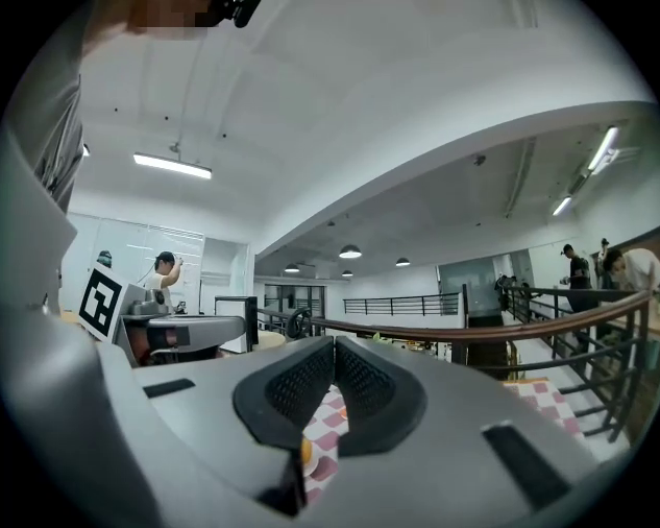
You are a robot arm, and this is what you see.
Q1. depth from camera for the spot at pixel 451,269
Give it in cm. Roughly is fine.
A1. 517 cm.

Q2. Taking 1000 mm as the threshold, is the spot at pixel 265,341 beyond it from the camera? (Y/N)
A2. Y.

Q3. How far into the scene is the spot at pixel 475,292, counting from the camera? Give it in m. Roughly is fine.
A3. 4.47 m.

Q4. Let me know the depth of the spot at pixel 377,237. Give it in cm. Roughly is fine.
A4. 577 cm.

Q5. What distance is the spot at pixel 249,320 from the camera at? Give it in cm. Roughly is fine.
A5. 109 cm.

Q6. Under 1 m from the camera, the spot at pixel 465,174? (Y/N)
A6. N.

